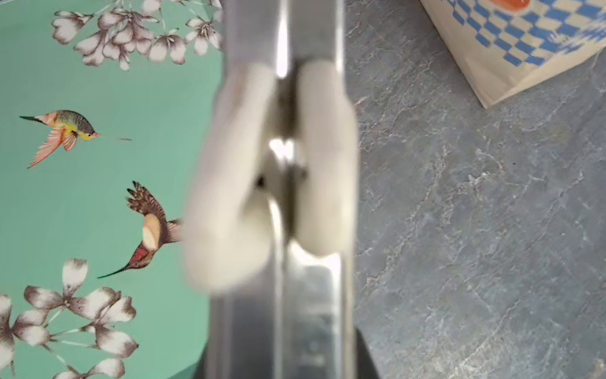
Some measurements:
Of the spot at pixel x=149, y=89 and the spot at pixel x=426, y=63, the more distant from the viewpoint is the spot at pixel x=426, y=63.
From where the picture was taken, the spot at pixel x=167, y=3 is about 382 mm away.
The spot at pixel x=593, y=372 sits 426 mm from the camera.
